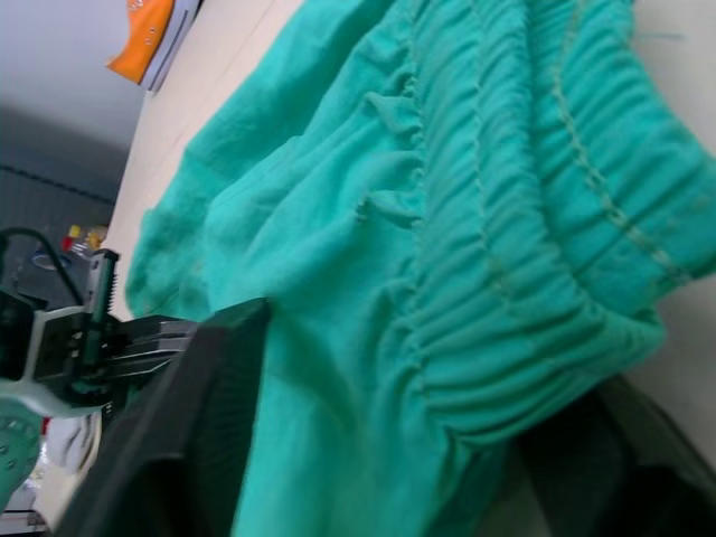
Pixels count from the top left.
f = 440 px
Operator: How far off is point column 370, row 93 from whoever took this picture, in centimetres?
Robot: It's 11.2 cm away.
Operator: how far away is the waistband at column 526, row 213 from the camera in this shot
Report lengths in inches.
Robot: Close to 2.3 in.
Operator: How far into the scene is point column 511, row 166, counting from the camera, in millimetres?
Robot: Depth: 62 mm.
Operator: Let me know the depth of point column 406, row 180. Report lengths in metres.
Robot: 0.093 m or so.
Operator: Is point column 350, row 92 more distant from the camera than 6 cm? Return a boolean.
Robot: True
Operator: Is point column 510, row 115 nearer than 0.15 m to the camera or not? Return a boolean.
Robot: True
